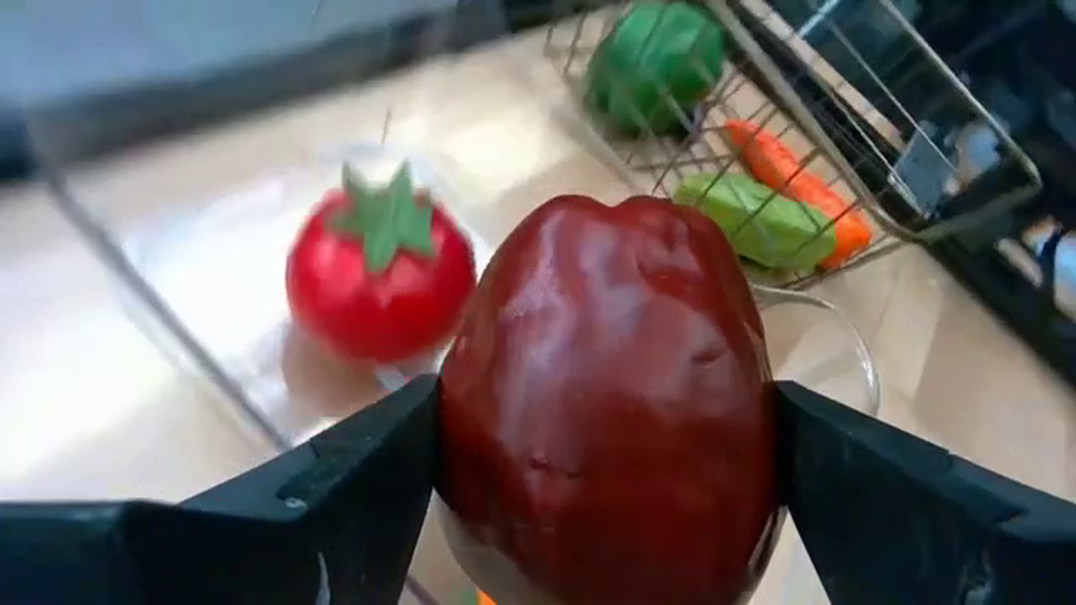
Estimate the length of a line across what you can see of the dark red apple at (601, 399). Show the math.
Real size ~ 5.6 cm
Opposite edges: (441, 399), (770, 399)
Size in the image = 770 - 441 = 329 px
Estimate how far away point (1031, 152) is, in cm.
41.3
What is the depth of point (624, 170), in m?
0.369
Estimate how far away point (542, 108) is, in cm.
36.2
